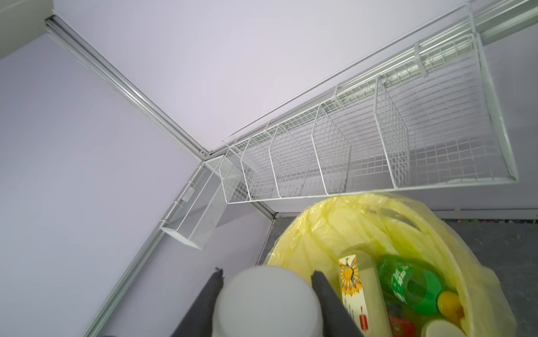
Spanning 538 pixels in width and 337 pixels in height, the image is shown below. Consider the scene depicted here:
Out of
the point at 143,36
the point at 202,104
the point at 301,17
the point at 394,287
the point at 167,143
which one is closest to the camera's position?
the point at 301,17

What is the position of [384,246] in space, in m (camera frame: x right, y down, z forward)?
(0.208, 0.131, 0.376)

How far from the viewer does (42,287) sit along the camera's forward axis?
49.1cm

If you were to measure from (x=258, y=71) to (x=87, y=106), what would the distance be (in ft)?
1.76

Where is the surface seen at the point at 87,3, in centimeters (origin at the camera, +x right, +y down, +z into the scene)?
(-42.0, -35.7, 46.8)

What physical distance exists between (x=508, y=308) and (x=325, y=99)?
33.9cm

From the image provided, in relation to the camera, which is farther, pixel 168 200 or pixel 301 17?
pixel 168 200

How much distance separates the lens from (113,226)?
1.963 ft

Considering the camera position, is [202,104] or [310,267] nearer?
[310,267]

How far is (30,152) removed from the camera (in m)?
0.51

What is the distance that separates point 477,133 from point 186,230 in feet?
2.26

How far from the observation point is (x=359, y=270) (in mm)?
367

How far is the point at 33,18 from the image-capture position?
0.48 metres

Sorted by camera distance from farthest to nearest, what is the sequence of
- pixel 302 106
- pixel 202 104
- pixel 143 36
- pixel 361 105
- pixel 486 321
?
pixel 202 104 > pixel 143 36 > pixel 302 106 > pixel 361 105 > pixel 486 321

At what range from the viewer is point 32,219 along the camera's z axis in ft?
1.62

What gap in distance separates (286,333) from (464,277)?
8.26 inches

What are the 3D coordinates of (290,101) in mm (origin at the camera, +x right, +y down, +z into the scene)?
(48, -139, 460)

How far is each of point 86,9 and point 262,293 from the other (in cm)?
71.7

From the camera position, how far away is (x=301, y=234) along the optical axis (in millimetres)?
391

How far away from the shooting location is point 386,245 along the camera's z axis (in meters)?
0.37

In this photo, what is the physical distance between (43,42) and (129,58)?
0.764 ft

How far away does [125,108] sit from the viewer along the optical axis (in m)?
0.66
